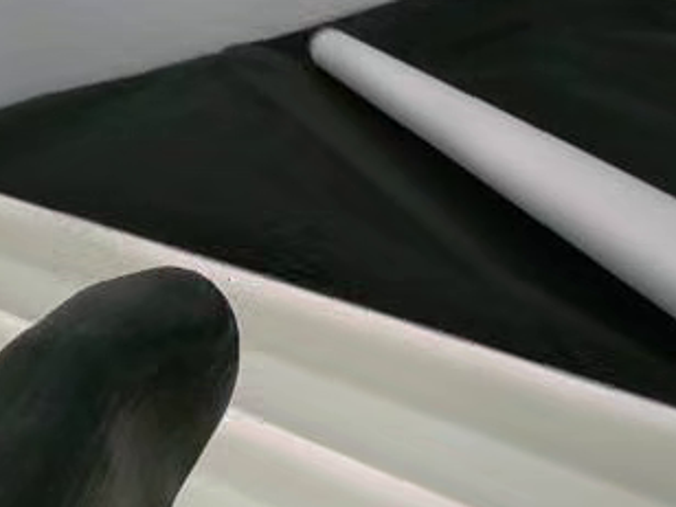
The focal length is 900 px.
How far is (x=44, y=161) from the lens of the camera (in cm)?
49.3

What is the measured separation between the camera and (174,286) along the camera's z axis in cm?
9.3

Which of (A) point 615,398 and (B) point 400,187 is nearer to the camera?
(A) point 615,398

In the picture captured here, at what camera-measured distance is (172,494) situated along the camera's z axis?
0.295 ft

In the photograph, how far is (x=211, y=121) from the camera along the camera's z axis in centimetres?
51.0

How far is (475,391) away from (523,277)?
115mm

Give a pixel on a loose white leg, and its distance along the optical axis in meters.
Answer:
[536,167], 0.362 meters

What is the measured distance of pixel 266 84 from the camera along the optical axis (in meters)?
0.531

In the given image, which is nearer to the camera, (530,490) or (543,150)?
(530,490)

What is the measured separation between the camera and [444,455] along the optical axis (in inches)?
9.34

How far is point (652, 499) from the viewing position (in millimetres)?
210

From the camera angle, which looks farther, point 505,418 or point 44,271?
point 44,271

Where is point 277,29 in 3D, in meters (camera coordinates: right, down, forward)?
(-0.035, -0.133, 0.534)

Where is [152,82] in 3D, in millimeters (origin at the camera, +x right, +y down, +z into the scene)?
(-105, -98, 519)

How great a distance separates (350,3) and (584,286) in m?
0.284

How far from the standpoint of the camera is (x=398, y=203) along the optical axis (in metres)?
0.414

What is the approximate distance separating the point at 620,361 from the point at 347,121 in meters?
0.248
